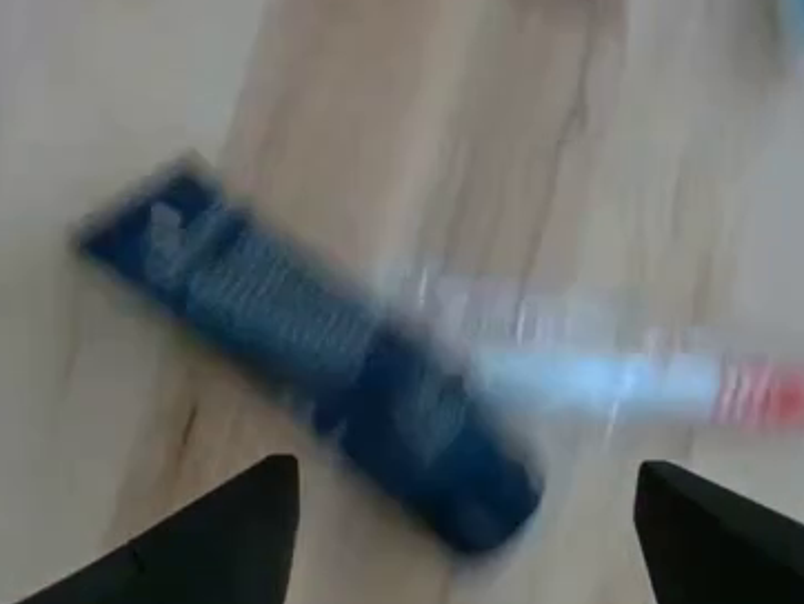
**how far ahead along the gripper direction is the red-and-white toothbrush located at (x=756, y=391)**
6.7 centimeters

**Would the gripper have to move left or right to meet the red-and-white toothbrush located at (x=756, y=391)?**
right

